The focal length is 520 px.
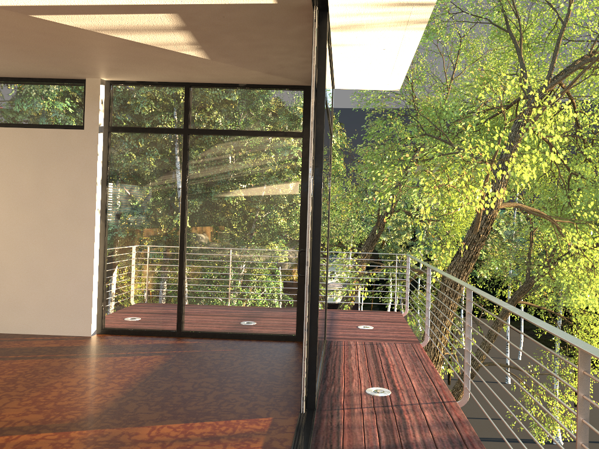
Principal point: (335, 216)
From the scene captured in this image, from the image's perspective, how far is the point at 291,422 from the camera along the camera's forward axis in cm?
300

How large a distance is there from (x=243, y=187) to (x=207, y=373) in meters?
1.86

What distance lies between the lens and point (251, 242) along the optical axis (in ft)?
16.5

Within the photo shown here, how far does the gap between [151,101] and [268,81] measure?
119cm

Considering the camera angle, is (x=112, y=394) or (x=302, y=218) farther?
(x=302, y=218)

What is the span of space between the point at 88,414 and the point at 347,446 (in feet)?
5.04

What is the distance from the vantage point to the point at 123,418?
2971mm

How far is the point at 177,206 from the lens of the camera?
16.6 feet

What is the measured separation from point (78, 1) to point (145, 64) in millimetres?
1445

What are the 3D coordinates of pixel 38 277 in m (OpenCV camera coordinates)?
(-2.85, 0.59, 4.95)

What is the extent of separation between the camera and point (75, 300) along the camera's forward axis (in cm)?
495

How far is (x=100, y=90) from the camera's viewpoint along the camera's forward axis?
4.98m

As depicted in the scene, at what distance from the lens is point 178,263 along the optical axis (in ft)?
16.6

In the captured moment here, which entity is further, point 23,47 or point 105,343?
point 105,343

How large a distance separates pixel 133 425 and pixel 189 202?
8.36 ft

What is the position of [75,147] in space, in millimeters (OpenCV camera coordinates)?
(-2493, -664, 4959)

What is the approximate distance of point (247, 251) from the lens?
16.5ft

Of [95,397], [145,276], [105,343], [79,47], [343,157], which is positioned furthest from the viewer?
[343,157]

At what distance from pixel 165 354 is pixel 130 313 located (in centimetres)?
90

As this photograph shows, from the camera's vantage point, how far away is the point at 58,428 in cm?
280

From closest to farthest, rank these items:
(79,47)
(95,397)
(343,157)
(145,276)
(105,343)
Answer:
(95,397) < (79,47) < (105,343) < (145,276) < (343,157)

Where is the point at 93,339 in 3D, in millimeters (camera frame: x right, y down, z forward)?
(-2250, 1146, 4807)

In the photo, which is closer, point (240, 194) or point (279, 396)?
point (279, 396)
